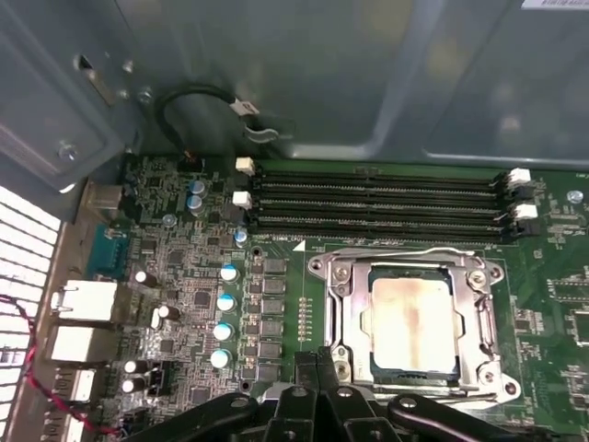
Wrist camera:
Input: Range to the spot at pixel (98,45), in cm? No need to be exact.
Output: 13 cm
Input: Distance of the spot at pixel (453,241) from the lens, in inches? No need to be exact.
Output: 8 in
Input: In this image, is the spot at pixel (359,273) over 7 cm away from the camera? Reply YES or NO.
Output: YES
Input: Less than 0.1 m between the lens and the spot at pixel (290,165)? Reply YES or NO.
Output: NO
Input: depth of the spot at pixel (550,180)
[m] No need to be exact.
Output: 0.21 m
